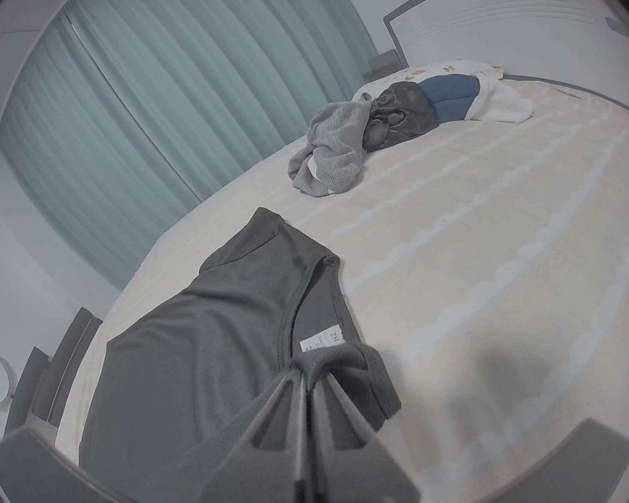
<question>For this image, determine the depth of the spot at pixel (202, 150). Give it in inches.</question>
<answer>about 49.8 inches</answer>
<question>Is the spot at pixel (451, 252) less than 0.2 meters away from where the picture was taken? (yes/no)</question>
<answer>yes</answer>
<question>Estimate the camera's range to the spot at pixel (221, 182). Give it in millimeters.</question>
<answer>about 1412 millimeters</answer>
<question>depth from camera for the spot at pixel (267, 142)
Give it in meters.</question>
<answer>about 1.327 meters</answer>
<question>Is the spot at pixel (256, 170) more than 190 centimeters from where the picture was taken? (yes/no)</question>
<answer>no</answer>
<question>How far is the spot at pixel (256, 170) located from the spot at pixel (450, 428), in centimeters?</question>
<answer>about 106.2 centimeters</answer>
